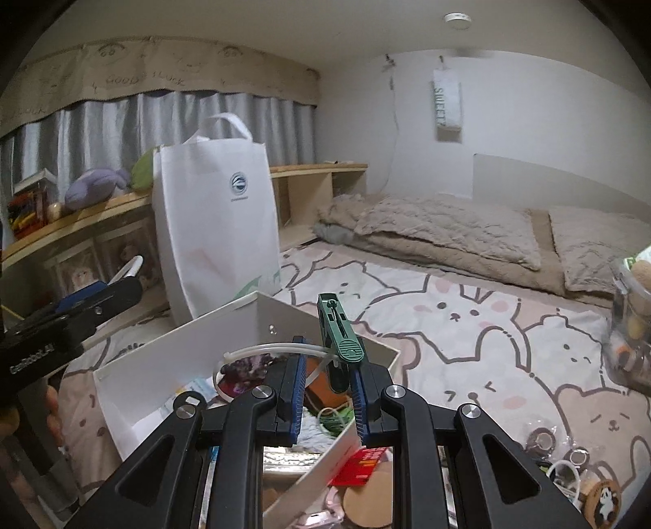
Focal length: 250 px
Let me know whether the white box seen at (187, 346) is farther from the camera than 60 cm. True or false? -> false
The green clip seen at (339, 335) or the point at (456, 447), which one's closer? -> the point at (456, 447)
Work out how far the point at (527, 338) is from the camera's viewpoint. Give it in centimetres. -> 40.1 cm
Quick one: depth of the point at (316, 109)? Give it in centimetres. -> 124.1 cm
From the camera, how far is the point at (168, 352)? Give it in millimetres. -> 294 mm
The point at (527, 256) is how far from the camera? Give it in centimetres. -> 60.3 cm
